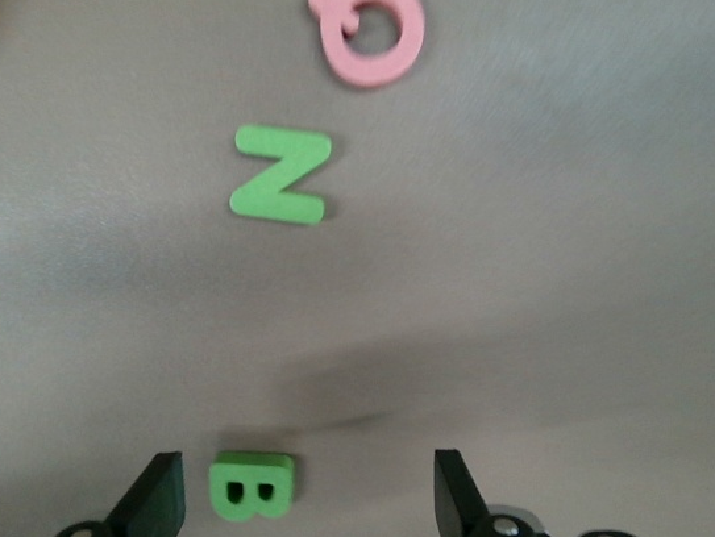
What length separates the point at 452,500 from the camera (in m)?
0.124

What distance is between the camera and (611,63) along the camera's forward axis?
167 millimetres

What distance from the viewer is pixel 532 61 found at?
6.59 inches

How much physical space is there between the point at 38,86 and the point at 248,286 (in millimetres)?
99

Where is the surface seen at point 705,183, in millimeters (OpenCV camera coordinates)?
(116, -28, 173)

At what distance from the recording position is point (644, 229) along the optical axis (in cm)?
17.6

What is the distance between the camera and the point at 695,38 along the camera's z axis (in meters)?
0.165

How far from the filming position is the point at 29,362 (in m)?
0.190

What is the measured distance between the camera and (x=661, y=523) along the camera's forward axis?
0.195 meters

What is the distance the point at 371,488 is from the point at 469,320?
0.076 metres

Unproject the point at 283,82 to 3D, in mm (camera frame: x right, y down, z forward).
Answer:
(-25, -62, 170)

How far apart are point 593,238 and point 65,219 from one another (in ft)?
0.611

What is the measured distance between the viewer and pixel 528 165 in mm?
173

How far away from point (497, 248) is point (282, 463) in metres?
0.112

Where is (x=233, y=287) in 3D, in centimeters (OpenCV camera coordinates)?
(-4.5, 0.7, 18.3)

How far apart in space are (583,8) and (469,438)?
15.2cm

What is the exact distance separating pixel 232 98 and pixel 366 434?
0.428ft

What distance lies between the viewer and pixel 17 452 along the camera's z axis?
196 millimetres

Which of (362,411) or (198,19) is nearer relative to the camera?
(198,19)

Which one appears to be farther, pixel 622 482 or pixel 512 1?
pixel 622 482
